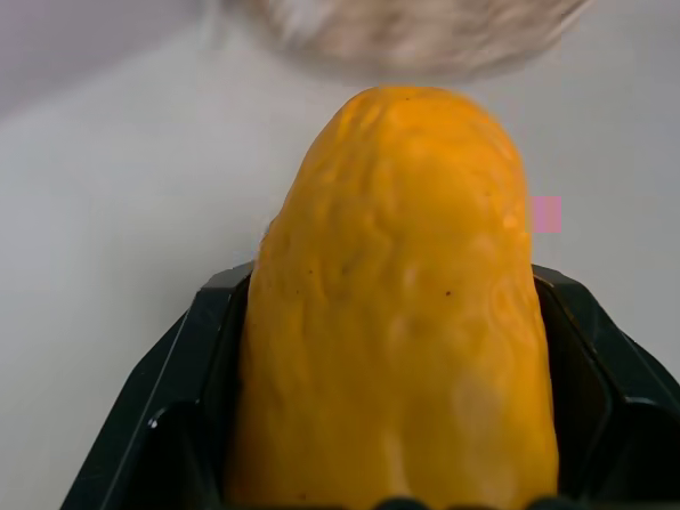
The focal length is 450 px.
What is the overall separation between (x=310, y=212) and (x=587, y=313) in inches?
1.76

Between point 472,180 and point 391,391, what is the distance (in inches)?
1.27

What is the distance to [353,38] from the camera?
0.191m

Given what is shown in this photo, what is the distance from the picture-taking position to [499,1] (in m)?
0.180

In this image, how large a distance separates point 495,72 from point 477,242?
17.2 cm

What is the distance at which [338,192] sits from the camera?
2.60 inches

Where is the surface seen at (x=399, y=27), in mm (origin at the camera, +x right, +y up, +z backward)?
(25, 94, -184)

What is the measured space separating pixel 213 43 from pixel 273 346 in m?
0.210

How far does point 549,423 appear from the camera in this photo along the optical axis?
0.062m

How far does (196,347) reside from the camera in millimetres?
65

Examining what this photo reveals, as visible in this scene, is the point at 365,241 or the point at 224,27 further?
the point at 224,27

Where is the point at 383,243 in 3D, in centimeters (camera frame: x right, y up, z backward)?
(0.6, 0.2, -6.1)

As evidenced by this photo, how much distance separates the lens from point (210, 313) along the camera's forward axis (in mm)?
70

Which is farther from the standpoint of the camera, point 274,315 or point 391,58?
point 391,58

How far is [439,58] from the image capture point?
0.197 meters

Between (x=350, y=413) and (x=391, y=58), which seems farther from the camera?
(x=391, y=58)

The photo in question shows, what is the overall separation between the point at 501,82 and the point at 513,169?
0.147 meters

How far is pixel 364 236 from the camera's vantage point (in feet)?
0.203

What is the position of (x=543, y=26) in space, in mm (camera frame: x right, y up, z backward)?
(93, 104, -202)

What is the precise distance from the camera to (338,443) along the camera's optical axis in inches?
2.22

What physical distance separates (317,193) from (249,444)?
37 mm
